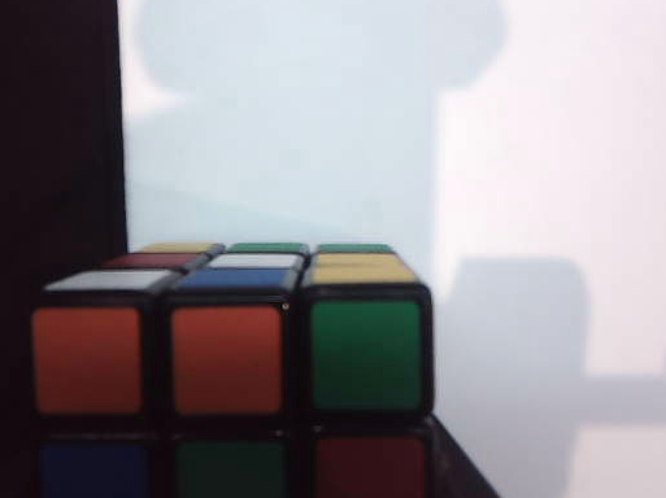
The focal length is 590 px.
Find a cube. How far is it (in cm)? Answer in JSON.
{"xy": [226, 311], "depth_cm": 8.1}
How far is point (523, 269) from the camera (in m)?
0.141
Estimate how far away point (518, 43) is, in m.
0.137
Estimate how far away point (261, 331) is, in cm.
8.1
